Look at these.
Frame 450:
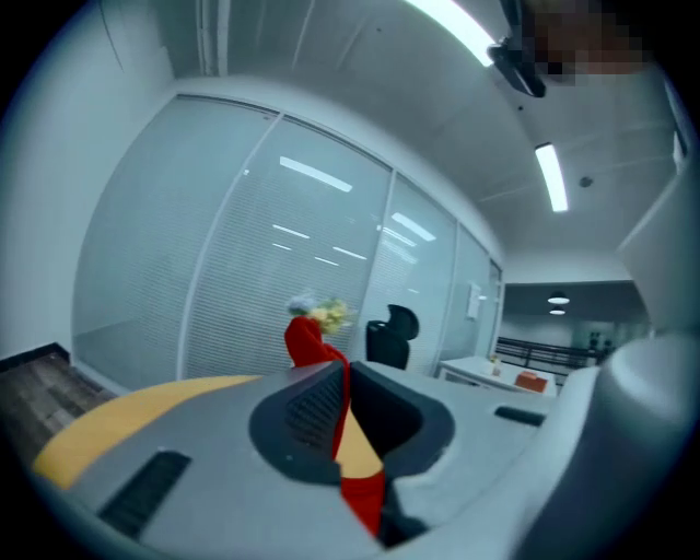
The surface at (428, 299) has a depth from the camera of 150 cm.
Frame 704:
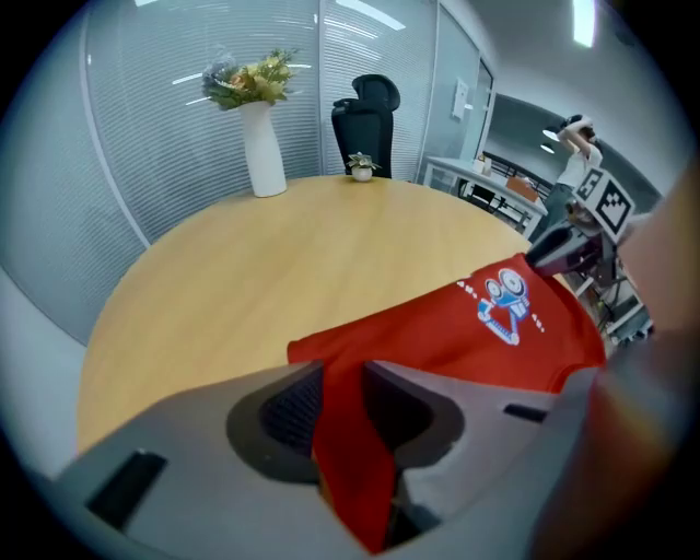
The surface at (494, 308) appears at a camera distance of 14 cm.
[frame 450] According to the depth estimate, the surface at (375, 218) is 125 cm from the camera.
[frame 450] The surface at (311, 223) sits 104 cm from the camera.
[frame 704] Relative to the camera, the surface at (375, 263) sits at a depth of 21 cm.
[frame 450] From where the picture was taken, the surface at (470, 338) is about 194 cm away.
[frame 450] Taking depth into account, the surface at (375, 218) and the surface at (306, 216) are 55 cm apart.
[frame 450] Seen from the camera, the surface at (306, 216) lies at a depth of 102 cm.
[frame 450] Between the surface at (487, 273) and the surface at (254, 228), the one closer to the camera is the surface at (254, 228).
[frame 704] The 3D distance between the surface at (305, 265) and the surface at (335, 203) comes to 20 cm.
